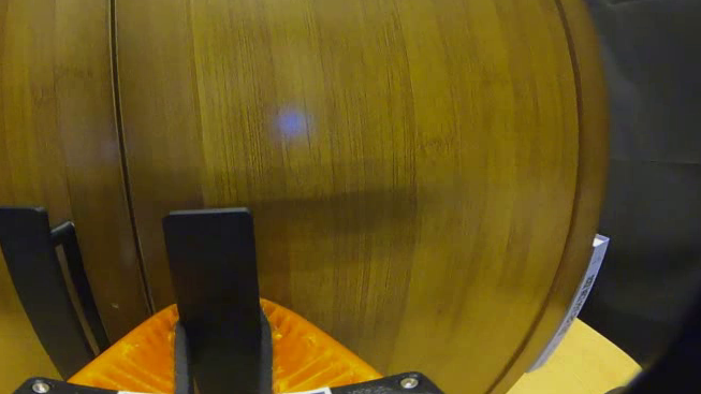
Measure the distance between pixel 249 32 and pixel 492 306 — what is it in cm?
20.3

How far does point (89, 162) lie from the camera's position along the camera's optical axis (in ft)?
0.360

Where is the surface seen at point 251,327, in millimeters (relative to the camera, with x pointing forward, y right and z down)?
(117, -32, 56)

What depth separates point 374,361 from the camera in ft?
0.582

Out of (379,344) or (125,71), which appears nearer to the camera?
(125,71)

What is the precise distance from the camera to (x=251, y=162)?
0.420 ft

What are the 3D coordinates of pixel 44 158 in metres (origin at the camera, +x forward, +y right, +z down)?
(0.107, -0.134, -0.015)

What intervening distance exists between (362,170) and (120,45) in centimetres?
11.5

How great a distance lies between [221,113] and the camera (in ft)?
0.392

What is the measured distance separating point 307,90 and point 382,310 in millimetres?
121

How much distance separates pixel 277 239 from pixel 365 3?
11.7 cm

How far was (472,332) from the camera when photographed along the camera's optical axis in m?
0.188

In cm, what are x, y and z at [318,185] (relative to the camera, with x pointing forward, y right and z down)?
(13.8, -1.3, -0.5)

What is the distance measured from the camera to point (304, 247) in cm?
14.5

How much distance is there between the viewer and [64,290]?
0.322ft

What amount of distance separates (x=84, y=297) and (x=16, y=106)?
112 millimetres

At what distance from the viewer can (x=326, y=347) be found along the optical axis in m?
0.105

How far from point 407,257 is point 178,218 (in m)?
0.103

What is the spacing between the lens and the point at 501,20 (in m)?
0.139

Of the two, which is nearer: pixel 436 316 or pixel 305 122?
pixel 305 122

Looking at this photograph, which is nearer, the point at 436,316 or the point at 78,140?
the point at 78,140
